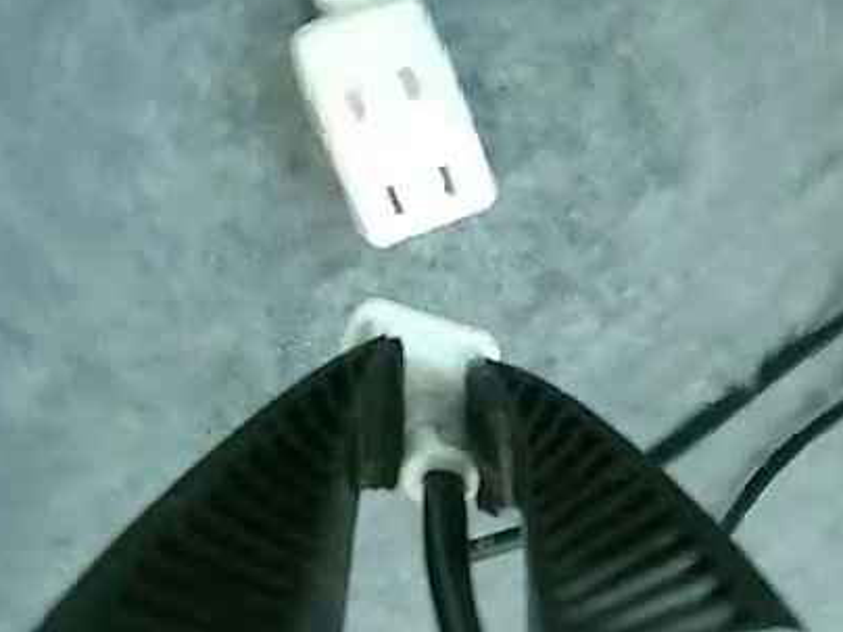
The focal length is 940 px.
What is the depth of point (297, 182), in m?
0.210
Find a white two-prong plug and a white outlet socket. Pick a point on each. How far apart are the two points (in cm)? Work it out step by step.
White two-prong plug: pixel (418, 391), depth ≈ 12.8 cm
White outlet socket: pixel (391, 124), depth ≈ 19.2 cm
Gap across the image ≈ 4.3 cm
Depth gap = 19.2 - 12.8 = 6.4 cm
Distance = √(gap across the image² + depth gap²) = √(4.3² + 6.4²) = 7.7 cm
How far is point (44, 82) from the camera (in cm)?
19.6
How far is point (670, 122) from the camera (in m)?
0.222
